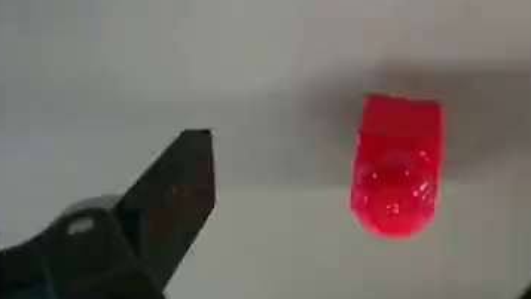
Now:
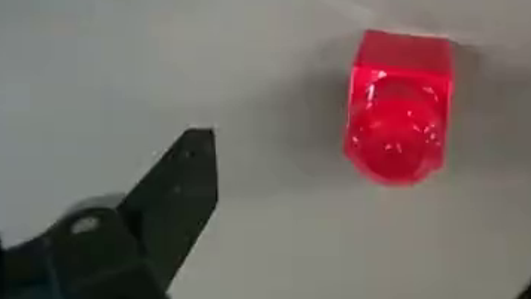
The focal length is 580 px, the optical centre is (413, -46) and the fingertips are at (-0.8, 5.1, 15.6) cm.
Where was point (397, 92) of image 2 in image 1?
[395, 157]
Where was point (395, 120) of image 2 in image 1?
[393, 183]
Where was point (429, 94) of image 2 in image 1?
[422, 157]
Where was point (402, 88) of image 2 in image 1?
[399, 152]
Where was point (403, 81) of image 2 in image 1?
[401, 145]
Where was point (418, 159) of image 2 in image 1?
[414, 216]
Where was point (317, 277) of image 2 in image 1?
out of view
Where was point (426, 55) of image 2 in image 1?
[421, 118]
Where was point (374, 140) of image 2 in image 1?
[375, 200]
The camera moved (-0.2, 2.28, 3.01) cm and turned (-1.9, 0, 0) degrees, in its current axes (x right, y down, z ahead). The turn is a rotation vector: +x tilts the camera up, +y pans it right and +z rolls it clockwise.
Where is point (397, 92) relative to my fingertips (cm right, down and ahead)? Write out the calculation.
Match in image 1: (395, 157)
Lens distortion: small
With the camera's turn undone = (395, 157) rotated by (1.9, 0, 0) degrees = (395, 136)
Disparity in y = 136 - 92 = 44 px
Pixels from centre = 136 - (-46) = 182 px
Depth = (focal length · move down - pixels from centre · move ahead) / disparity = (580 · 2.28 - 182 · 3.01) / 44 = (1322.4 - 547.82) / 44 = 774.58 / 44 = 17.6 cm
Right of the camera = (x - centre x) · depth / focal length = (397 - 413) · 17.6 / 580 = -0.5 cm
Down from the camera = (y - centre y) · depth / focal length = (92 - (-46)) · 17.6 / 580 = 4.2 cm
From the fingertips = (right, down, depth) - fingertips = (-0.5, 4.2, 17.6) - (-0.8, 5.1, 15.6) = (0.3, -0.9, 2.0) cm
Between the fingers? no
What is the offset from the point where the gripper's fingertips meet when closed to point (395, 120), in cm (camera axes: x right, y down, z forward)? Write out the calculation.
Match in image 1: (393, 183)
Lens distortion: small
With the camera's turn undone = (393, 183) rotated by (1.9, 0, 0) degrees = (393, 161)
Disparity in y = 161 - 120 = 41 px
Pixels from centre = 161 - (-46) = 207 px
Depth = (focal length · move down - pixels from centre · move ahead) / disparity = (580 · 2.28 - 207 · 3.01) / 41 = (1322.4 - 623.07) / 41 = 699.33 / 41 = 17.1 cm
Right of the camera = (x - centre x) · depth / focal length = (395 - 413) · 17.1 / 580 = -0.5 cm
Down from the camera = (y - centre y) · depth / focal length = (120 - (-46)) · 17.1 / 580 = 4.9 cm
From the fingertips = (right, down, depth) - fingertips = (-0.5, 4.9, 17.1) - (-0.8, 5.1, 15.6) = (0.3, -0.2, 1.5) cm
Between the fingers? maybe
